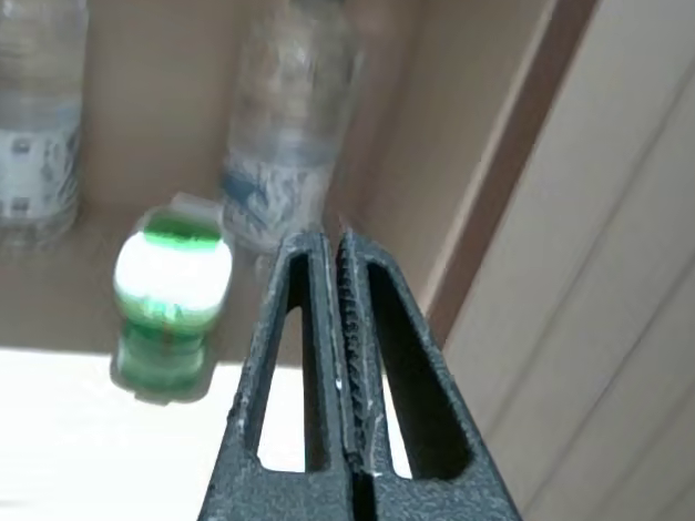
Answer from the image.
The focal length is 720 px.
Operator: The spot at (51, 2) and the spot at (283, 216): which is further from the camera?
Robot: It would be the spot at (283, 216).
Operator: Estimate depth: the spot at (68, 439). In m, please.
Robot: It's 0.317 m away.
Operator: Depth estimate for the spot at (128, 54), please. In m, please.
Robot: Estimated at 0.413 m.
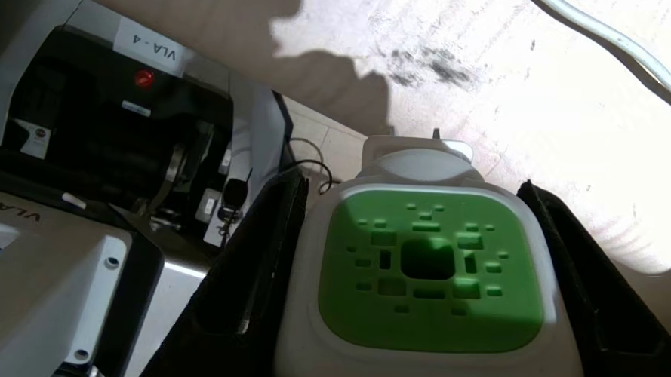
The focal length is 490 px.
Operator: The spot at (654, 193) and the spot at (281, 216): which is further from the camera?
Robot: It would be the spot at (654, 193).
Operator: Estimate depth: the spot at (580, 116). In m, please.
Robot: It's 0.295 m away.
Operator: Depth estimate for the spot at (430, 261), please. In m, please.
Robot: Estimated at 0.087 m.
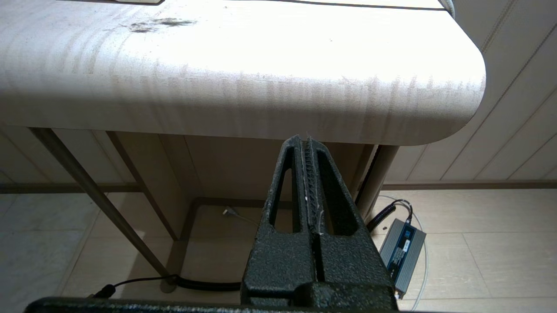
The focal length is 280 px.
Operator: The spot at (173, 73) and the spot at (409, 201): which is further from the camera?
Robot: It would be the spot at (409, 201).
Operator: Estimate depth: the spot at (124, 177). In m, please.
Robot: It's 0.890 m away.
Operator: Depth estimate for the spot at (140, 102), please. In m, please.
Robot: Estimated at 0.232 m.
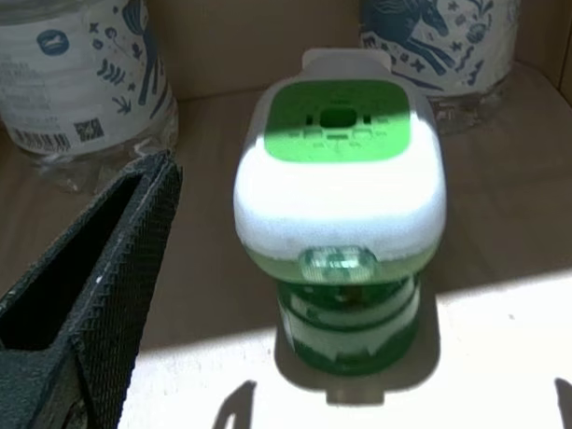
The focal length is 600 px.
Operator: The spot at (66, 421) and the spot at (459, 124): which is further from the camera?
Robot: It would be the spot at (459, 124).
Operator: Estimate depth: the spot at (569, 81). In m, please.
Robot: It's 0.268 m away.
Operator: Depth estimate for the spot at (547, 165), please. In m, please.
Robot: Estimated at 0.240 m.
